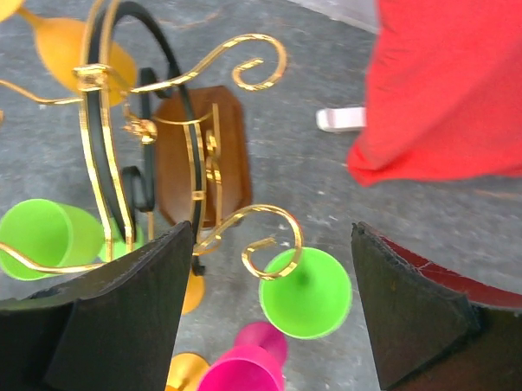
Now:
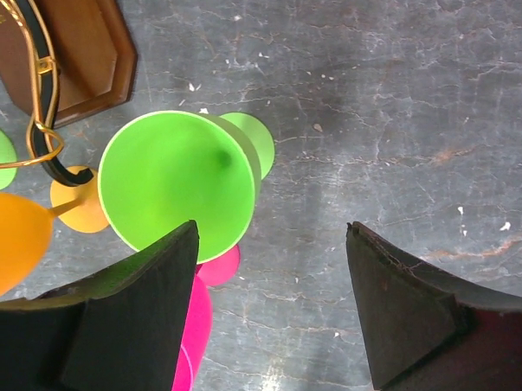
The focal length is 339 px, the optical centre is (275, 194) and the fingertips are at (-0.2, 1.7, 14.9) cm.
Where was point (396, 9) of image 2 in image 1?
[419, 209]
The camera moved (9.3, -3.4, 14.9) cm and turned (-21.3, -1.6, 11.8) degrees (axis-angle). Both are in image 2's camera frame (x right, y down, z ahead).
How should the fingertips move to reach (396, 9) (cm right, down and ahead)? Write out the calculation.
Same point in image 1: (419, 209)
Lens distortion: small, but the shift is too small to rely on once the turn is undone
Depth ~ 29.0 cm
Right of the camera ~ 10.6 cm
Down from the camera ~ -16.1 cm
From the fingertips = (right, down, depth) - fingertips = (10.6, -16.1, 29.0) - (-0.2, 1.7, 14.9) = (10.8, -17.8, 14.1) cm
Would the fingertips close on that exact spot? no
